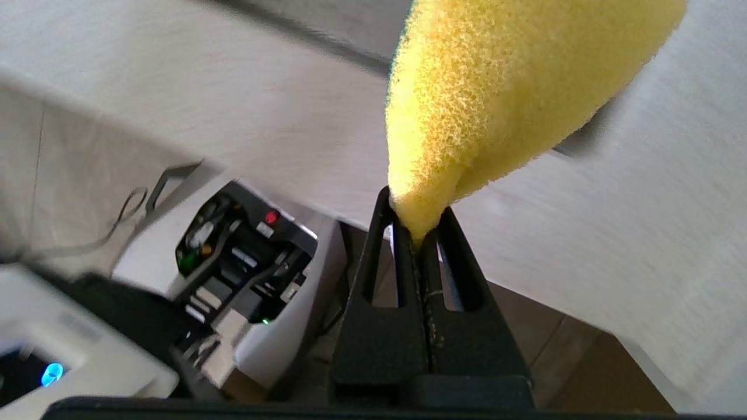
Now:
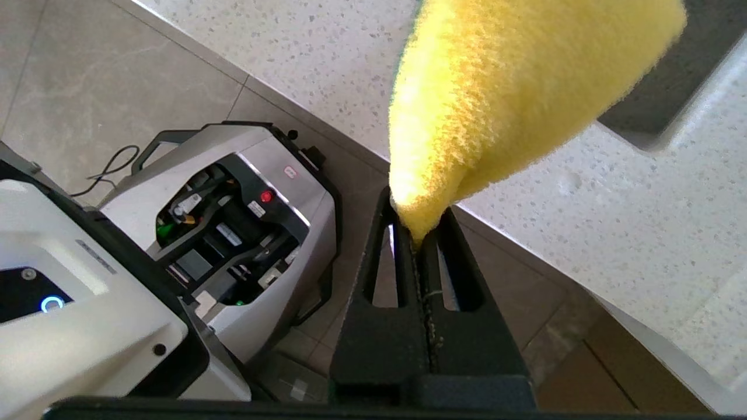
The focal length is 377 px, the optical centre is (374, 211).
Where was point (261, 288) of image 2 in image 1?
[284, 303]
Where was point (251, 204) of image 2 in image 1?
[259, 226]
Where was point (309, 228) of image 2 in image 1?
[317, 241]
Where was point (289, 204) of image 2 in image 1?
[295, 221]
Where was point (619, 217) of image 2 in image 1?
[561, 231]
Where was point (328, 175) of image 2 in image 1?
hidden
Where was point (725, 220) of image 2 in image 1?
[676, 220]
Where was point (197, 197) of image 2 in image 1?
[210, 225]
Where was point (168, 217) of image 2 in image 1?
[186, 249]
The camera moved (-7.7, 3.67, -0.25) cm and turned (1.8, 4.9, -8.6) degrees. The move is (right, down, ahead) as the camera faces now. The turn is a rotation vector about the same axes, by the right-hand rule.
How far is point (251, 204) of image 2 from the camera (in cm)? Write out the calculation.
In image 1: (259, 226)
Lens distortion: small
With the camera's turn undone = (259, 226) rotated by (-1.8, -4.9, 8.6) degrees = (221, 218)
Parallax in x = 221 - 251 = -30 px
Pixels from centre = 221 - 374 = -153 px
Depth = (focal length · move right - pixels from centre · move ahead) / parallax = (377 · (-7.7) - (-153) · (-0.25)) / (-30) = (-2902.9 - 38.25) / (-30) = -2941.15 / (-30) = 98.0 cm
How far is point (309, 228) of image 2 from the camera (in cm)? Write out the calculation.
In image 1: (317, 241)
Lens distortion: small
With the camera's turn undone = (317, 241) rotated by (-1.8, -4.9, 8.6) degrees = (279, 242)
Parallax in x = 279 - 309 = -30 px
Pixels from centre = 279 - 374 = -95 px
Depth = (focal length · move right - pixels from centre · move ahead) / parallax = (377 · (-7.7) - (-95) · (-0.25)) / (-30) = (-2902.9 - 23.75) / (-30) = -2926.65 / (-30) = 97.6 cm
